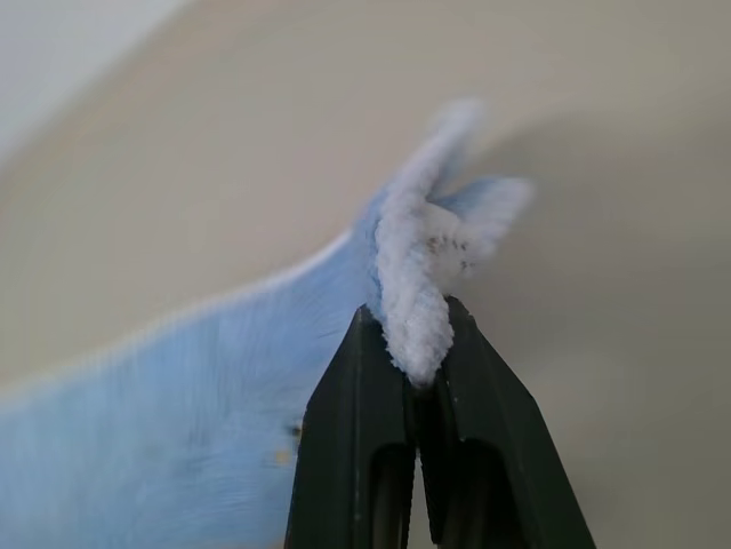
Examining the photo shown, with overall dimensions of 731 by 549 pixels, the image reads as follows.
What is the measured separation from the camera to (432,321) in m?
0.071

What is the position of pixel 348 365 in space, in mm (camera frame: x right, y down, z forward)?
(-2, 13, 66)

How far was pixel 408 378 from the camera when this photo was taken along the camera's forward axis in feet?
0.219

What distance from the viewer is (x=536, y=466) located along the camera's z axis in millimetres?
59

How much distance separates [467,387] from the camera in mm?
65

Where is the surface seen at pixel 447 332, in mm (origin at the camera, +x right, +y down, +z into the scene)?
(14, 9, 71)

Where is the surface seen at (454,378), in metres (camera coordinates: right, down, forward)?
(0.014, 0.015, 0.065)

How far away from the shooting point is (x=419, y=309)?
72 mm

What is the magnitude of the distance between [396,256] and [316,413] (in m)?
0.030

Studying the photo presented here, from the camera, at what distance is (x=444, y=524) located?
0.067 m

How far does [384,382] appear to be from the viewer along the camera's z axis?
0.211 feet

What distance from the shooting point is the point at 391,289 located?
7.5 centimetres

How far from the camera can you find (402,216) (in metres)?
0.085
